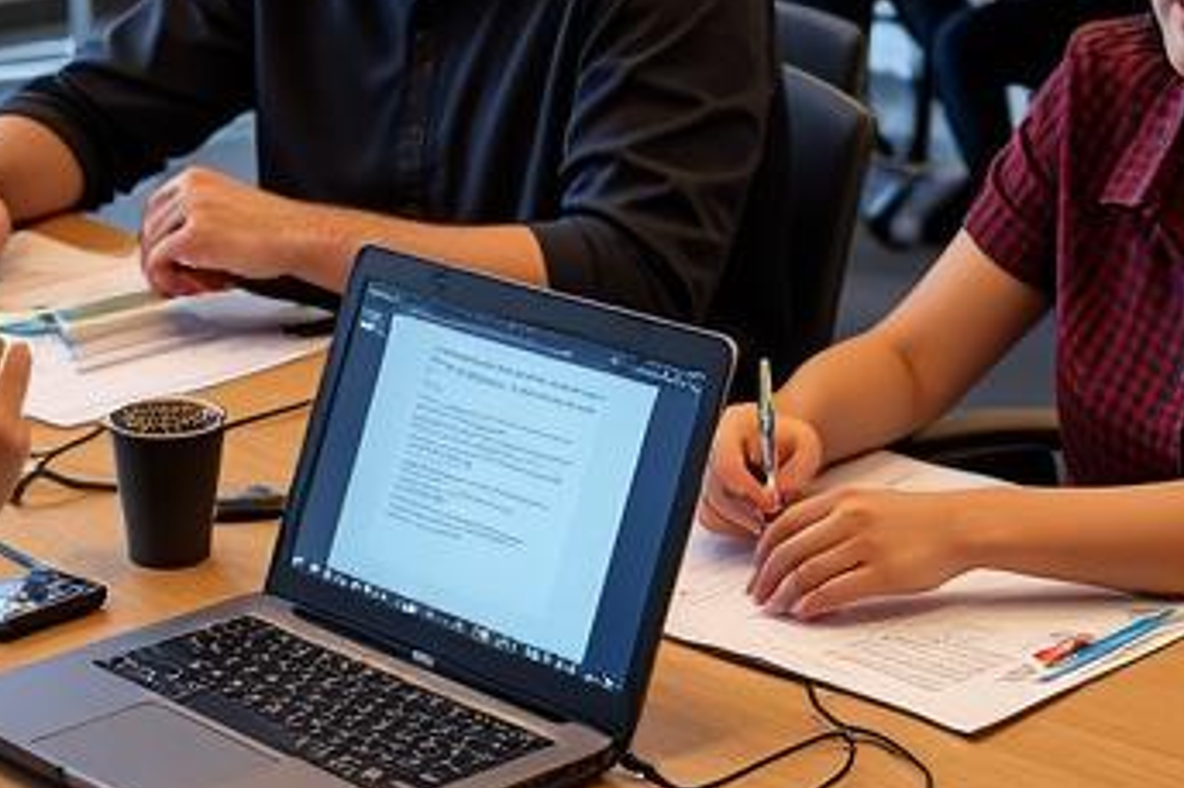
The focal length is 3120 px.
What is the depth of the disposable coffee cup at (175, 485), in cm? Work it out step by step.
Endpoints: (169, 397), (169, 573)
Physical size ~ 11.5 cm
Size in pixels = 573 - 397 = 176 px
Depth = focal length * physical size / size in pixels = 3120 * 11.5 / 176 = 203.9 cm
